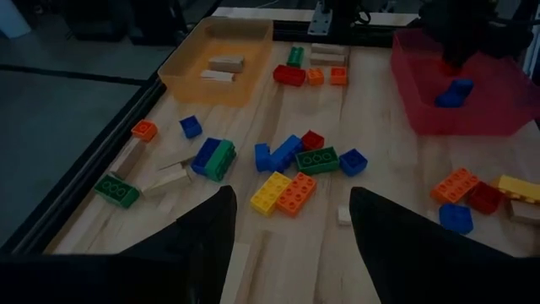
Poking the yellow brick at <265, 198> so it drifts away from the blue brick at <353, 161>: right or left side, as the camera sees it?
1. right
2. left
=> 1. right
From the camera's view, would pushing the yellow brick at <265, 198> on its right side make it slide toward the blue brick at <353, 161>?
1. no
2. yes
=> 1. no
